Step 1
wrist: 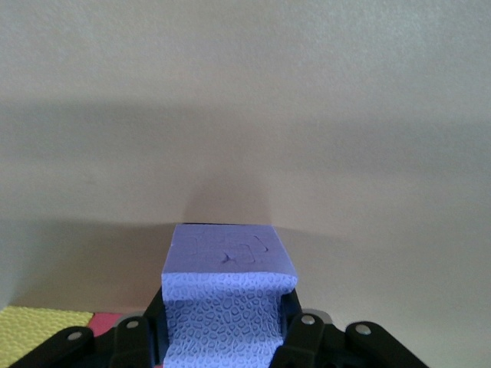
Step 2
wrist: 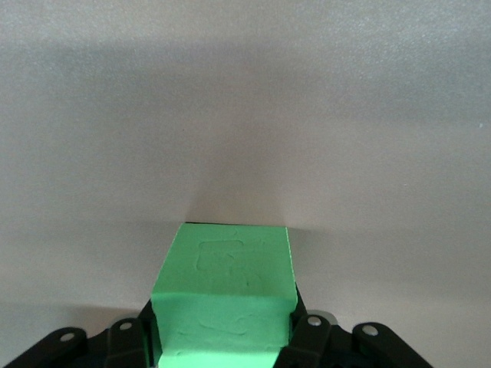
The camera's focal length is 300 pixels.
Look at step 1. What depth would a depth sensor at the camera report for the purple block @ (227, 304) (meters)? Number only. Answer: 0.134
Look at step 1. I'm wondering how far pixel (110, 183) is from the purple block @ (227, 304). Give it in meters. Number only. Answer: 0.099
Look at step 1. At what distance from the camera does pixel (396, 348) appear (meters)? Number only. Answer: 0.095
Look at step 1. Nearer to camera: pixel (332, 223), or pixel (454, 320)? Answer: pixel (332, 223)
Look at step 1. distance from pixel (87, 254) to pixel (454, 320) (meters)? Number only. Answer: 0.266
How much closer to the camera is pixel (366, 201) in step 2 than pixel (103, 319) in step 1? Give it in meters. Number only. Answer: 0.044
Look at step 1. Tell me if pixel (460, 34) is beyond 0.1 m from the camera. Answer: Yes
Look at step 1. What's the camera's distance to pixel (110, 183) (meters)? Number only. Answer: 0.175
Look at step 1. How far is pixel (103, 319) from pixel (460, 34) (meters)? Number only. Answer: 0.276
